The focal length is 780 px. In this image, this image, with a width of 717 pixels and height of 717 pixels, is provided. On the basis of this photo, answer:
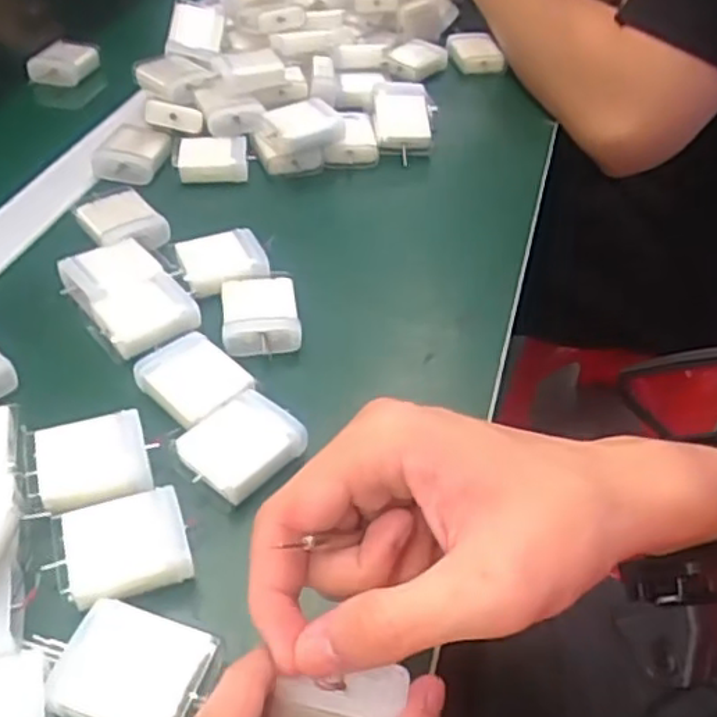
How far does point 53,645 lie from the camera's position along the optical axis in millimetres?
286

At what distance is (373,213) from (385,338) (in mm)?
139

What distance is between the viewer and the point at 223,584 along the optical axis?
32.7 centimetres

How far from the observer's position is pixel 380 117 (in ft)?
2.026

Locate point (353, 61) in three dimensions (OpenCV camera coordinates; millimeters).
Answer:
(-4, -251, 661)

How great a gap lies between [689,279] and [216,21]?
54.1 centimetres

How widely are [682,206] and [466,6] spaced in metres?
0.304

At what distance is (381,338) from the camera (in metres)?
0.440

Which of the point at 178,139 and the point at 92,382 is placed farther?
the point at 178,139

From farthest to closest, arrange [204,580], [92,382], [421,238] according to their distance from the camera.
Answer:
[421,238] → [92,382] → [204,580]

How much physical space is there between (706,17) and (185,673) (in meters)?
0.574

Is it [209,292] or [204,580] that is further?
[209,292]

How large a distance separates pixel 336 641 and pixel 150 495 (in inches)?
5.45

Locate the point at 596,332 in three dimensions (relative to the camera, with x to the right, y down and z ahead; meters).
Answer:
(0.269, -0.029, 0.877)

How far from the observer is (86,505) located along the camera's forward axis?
1.095 feet

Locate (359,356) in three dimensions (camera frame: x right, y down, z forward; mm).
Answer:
(0, -1, 427)

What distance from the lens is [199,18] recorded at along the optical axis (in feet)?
2.182

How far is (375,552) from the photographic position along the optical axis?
0.250 meters

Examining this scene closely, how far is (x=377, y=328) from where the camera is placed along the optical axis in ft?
1.468

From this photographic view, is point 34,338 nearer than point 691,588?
No

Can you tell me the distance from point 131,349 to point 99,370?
22mm

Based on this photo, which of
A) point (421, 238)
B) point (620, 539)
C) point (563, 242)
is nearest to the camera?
point (620, 539)

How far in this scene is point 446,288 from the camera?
0.492m
